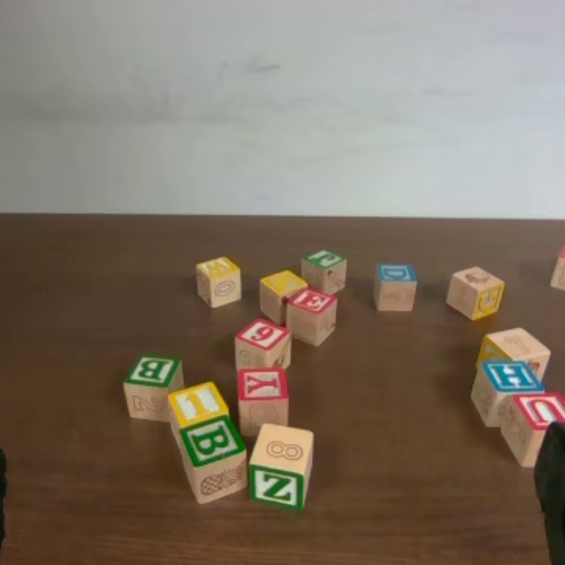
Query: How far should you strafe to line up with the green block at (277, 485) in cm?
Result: right by 1.2 cm
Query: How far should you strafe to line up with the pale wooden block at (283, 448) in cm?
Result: right by 1.6 cm
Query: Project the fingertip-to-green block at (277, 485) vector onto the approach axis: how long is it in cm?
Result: 12.4 cm
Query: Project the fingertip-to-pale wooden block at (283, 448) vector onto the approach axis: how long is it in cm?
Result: 13.6 cm
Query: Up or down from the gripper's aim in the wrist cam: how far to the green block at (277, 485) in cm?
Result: down by 14.2 cm
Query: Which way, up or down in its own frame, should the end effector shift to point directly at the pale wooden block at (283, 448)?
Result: down
